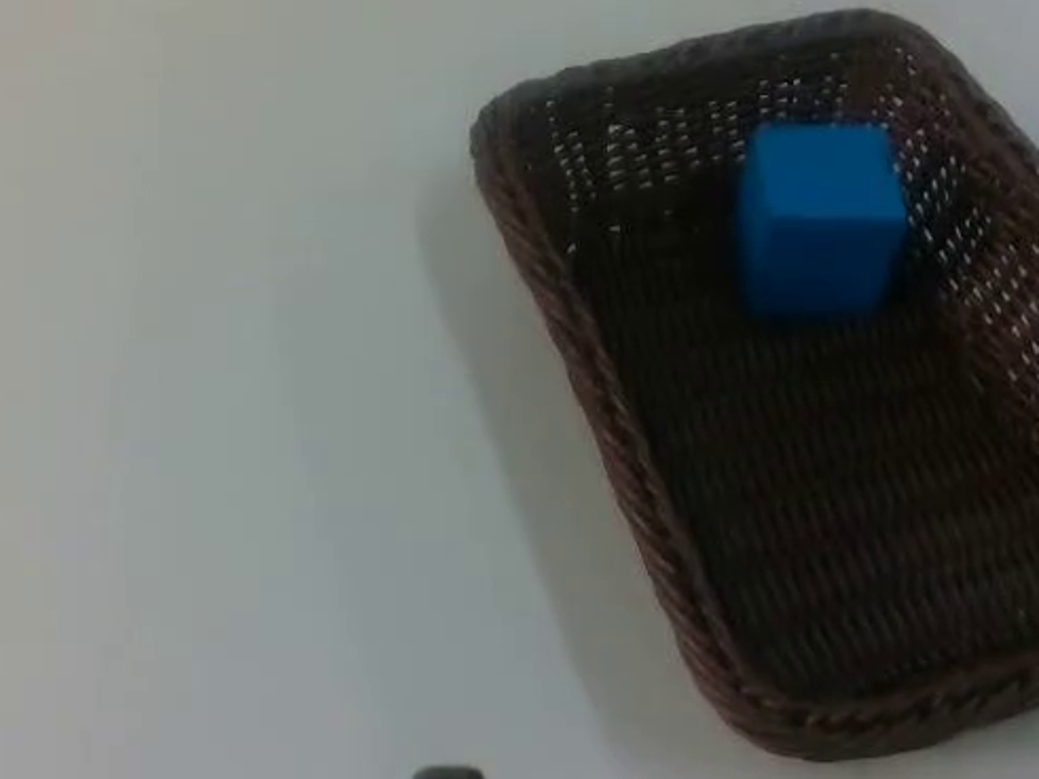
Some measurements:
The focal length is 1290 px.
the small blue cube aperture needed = 61 mm
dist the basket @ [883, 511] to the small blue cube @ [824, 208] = 109 mm
